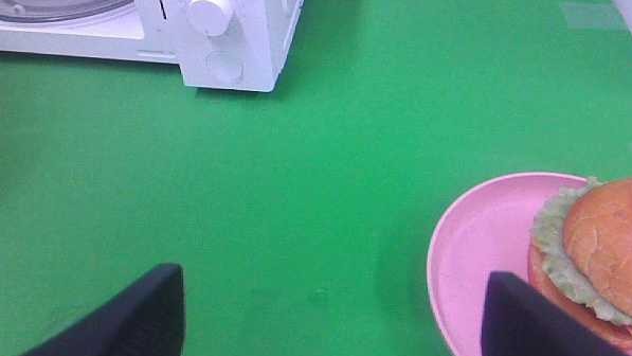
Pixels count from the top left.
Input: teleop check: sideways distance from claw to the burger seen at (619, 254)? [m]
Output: That's 0.176 m right.
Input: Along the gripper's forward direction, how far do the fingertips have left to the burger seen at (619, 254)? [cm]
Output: Roughly 18.3 cm.
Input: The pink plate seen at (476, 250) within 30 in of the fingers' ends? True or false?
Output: True.
